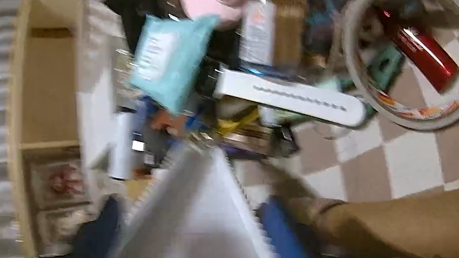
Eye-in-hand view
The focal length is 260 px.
true width of the white watch strap @ (x=292, y=97): 0.02 metres.
farther object (the blue wipes pack @ (x=170, y=58) | the jar @ (x=268, y=20)): The blue wipes pack.
